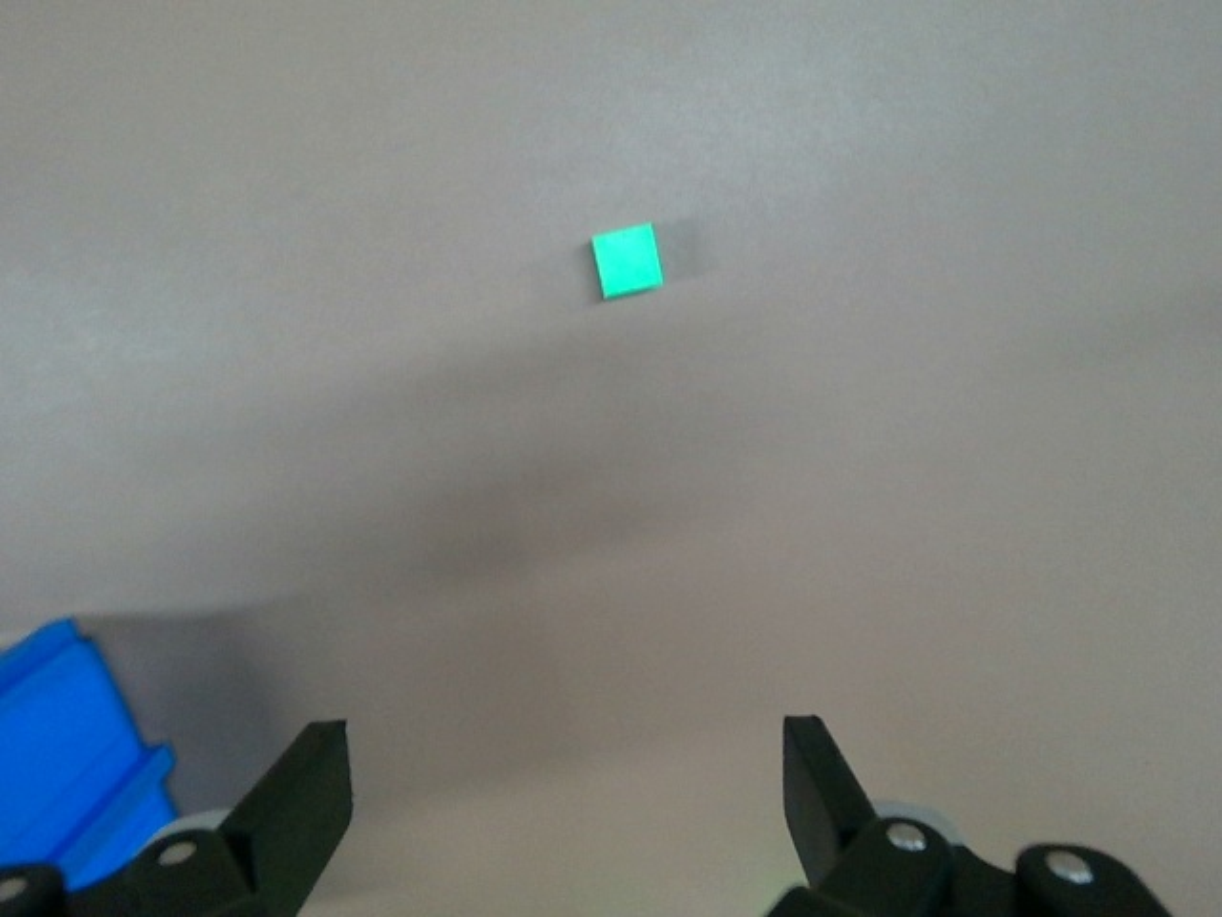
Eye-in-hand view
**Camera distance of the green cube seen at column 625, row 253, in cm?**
43.0 centimetres

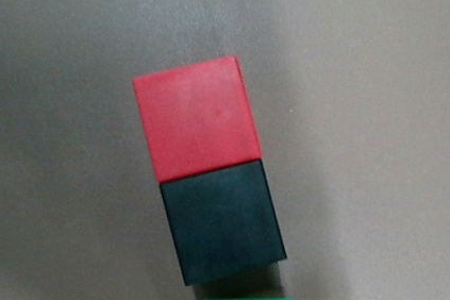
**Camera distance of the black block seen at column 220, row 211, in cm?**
13.0 centimetres

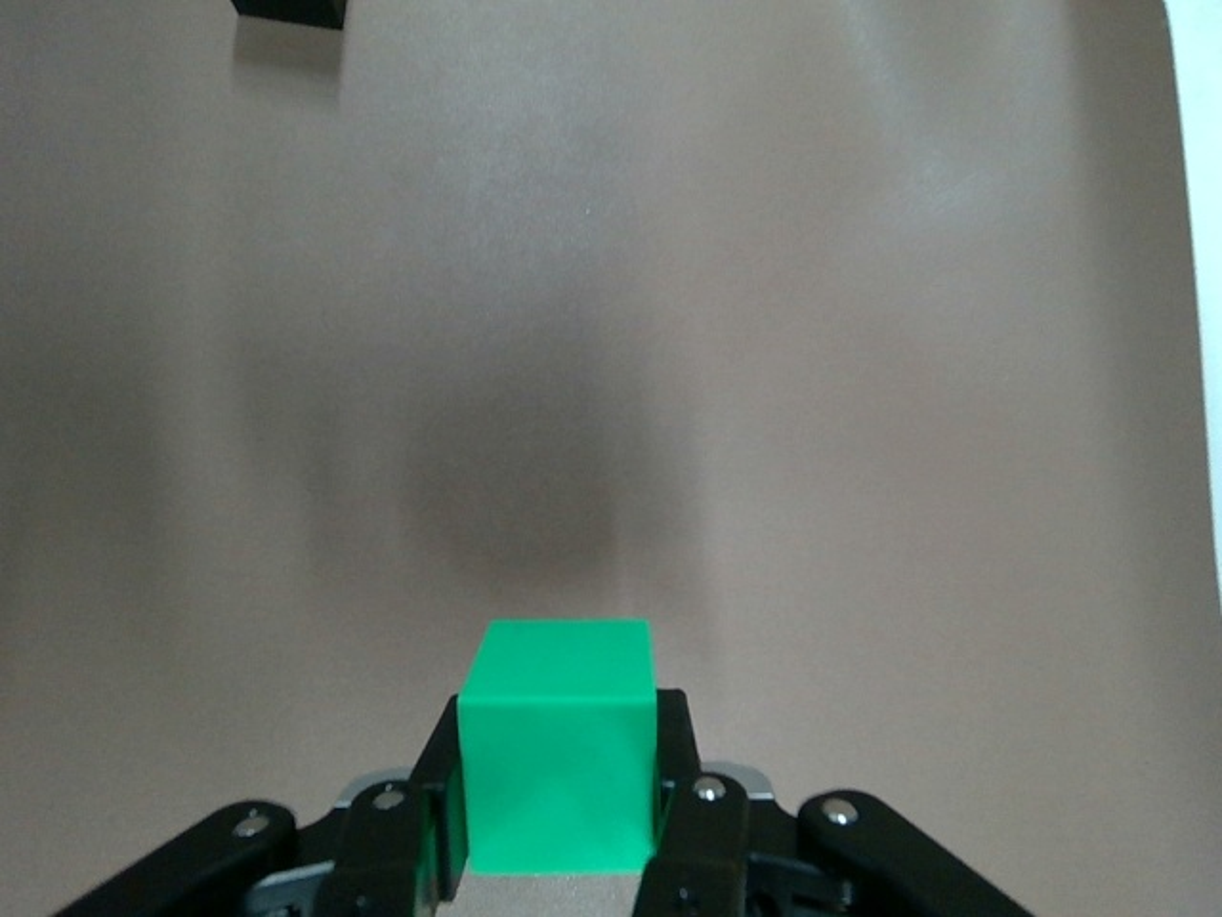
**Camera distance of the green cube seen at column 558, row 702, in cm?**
12.5 centimetres

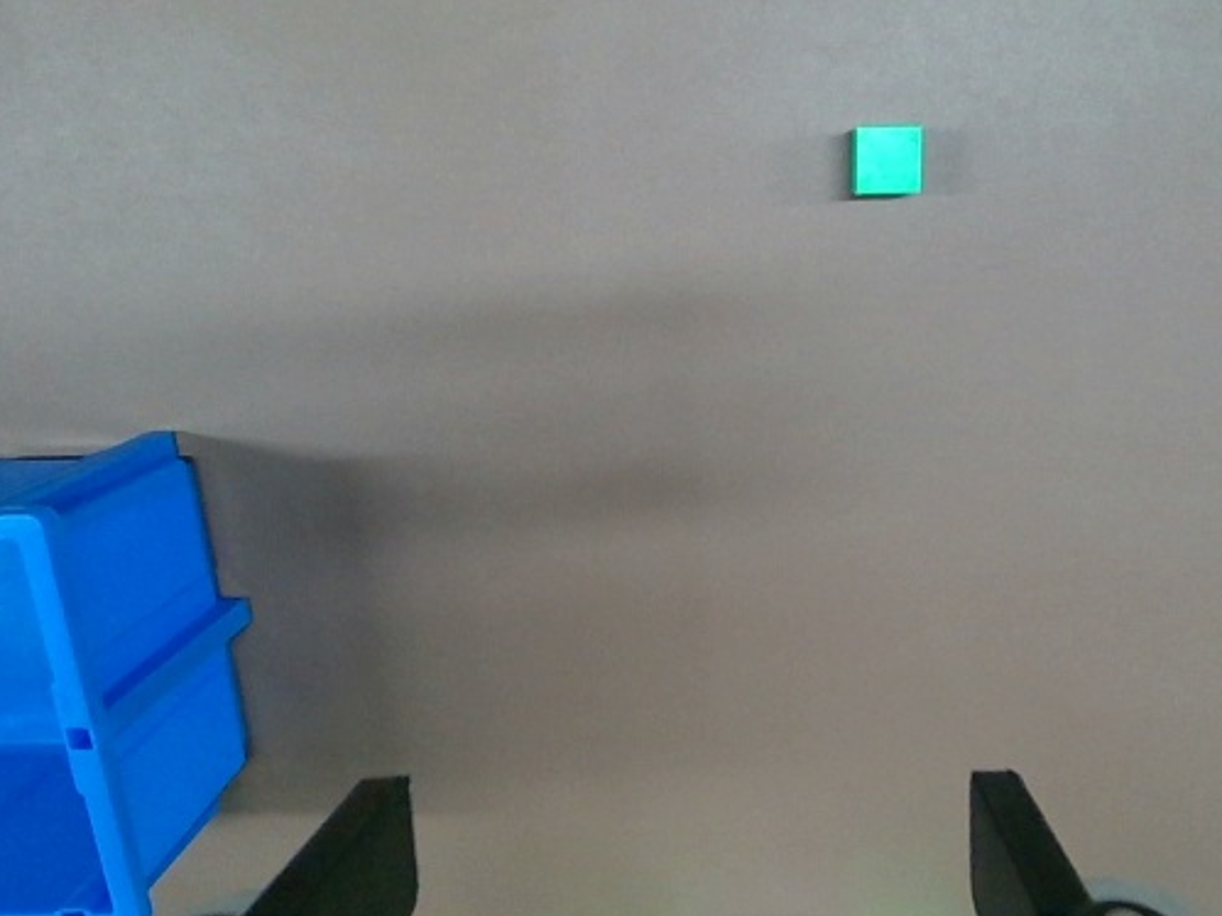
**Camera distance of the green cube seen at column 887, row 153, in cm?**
50.5 centimetres

